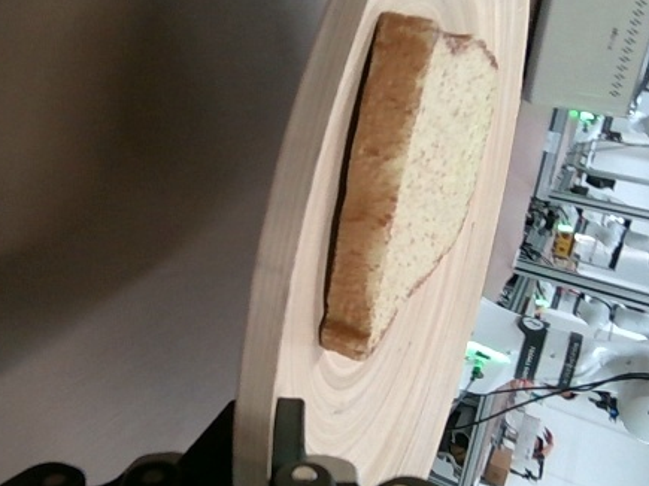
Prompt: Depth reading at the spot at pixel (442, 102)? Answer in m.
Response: 0.162

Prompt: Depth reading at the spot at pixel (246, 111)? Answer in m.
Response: 0.264

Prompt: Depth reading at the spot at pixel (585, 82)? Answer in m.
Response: 0.941

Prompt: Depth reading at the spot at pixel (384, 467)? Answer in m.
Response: 0.275

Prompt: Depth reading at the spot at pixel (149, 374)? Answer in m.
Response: 0.250

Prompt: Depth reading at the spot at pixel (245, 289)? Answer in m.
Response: 0.306

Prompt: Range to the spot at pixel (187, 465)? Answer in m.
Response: 0.121

